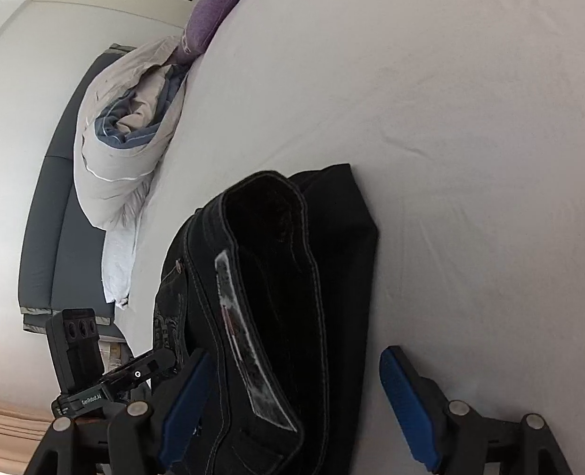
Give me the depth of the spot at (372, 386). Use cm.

10.0 centimetres.

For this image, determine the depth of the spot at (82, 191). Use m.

0.790 metres.

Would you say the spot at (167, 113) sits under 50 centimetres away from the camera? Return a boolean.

False

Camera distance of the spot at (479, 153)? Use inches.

3.3 inches.

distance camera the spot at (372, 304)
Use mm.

112 millimetres.

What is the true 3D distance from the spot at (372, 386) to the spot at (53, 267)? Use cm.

169.2 centimetres.

